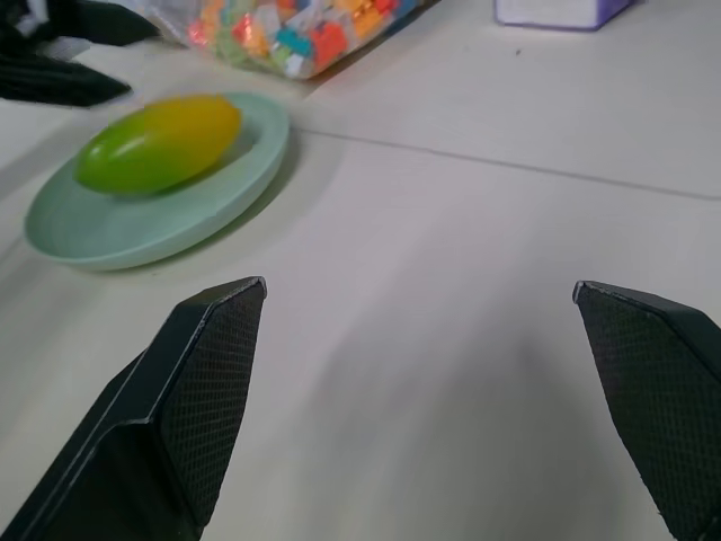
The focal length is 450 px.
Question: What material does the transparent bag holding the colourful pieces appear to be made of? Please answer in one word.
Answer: Plastic

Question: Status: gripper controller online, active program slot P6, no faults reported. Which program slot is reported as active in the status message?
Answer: The active program slot is P6.

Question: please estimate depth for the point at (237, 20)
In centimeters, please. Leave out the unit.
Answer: 39.5

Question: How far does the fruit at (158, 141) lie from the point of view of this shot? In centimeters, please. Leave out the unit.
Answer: 27.1

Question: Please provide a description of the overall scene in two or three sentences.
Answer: The photo shows a pale, smooth surface with a light green plate holding a yellow and green mango-like fruit at the upper left. Behind it are a clear bag of small multicoloured pieces and, at the top right, part of a white and purple object. Two dark gripper fingers with textured inner faces extend into the lower part of the view, and other dark, pointed parts appear at the upper left.

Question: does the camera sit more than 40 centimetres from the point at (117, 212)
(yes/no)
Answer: no

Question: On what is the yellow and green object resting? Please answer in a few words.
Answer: On a light green plate.

